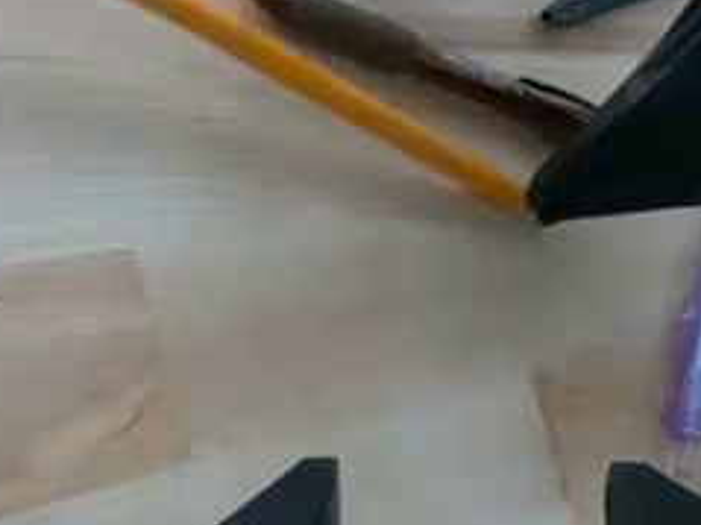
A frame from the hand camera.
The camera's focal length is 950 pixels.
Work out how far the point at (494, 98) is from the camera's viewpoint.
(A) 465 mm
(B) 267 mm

B

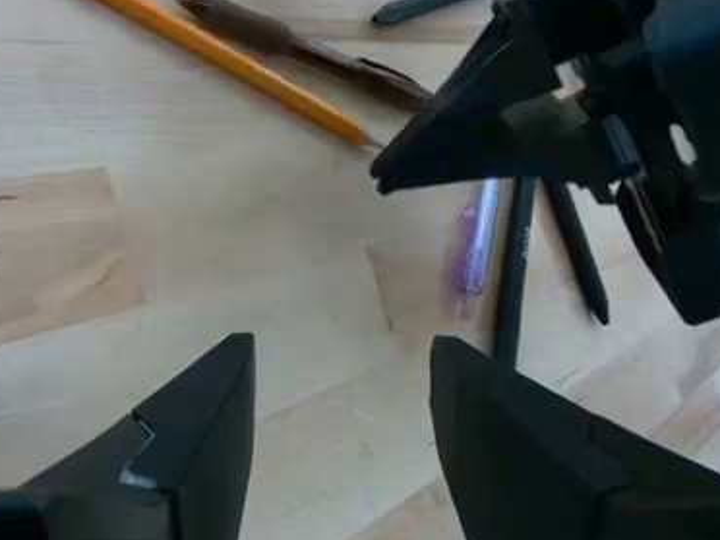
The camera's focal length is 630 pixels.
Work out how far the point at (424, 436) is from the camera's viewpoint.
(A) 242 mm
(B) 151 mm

A

